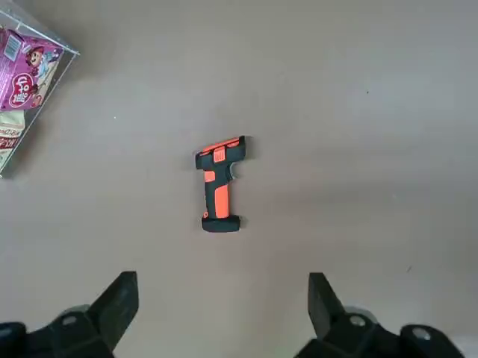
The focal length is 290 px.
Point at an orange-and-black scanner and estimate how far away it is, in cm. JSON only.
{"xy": [216, 158], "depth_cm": 54.3}
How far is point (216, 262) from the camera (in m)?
0.64
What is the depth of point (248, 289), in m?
0.65
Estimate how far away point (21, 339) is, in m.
0.09
